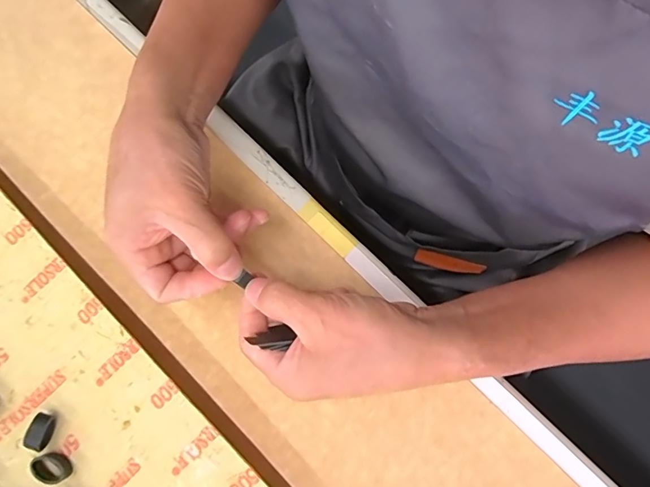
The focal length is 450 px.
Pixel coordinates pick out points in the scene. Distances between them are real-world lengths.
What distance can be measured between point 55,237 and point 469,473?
313mm

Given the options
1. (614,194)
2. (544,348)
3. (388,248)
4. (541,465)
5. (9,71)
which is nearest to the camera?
(614,194)

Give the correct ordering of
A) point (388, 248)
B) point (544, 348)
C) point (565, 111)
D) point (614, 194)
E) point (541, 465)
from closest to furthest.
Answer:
point (565, 111) < point (614, 194) < point (544, 348) < point (541, 465) < point (388, 248)

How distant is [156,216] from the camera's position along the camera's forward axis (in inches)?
9.81

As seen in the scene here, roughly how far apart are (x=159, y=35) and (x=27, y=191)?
0.152m

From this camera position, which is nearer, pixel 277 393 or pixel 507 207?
pixel 507 207

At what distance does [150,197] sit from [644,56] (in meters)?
0.227

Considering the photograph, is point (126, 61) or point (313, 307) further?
point (126, 61)

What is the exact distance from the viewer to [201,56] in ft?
0.942

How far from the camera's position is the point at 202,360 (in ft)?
1.007

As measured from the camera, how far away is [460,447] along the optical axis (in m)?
0.298

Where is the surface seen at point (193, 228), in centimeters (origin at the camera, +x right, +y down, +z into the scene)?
(-7.2, -0.8, 24.7)

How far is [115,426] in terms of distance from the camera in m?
0.278

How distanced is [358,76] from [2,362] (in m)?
0.286

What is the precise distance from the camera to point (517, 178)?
239mm

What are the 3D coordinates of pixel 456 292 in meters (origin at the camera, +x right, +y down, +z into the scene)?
(0.144, 0.053, 0.497)

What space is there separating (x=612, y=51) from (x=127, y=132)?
8.87 inches

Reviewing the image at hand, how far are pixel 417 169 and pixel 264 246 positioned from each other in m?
0.120

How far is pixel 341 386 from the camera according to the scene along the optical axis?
9.37 inches

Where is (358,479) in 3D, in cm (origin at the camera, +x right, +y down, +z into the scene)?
(2.1, 15.2, 29.3)

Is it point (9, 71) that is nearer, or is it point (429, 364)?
point (429, 364)

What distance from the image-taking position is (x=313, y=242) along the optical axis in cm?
32.0

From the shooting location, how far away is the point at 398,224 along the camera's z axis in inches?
16.86
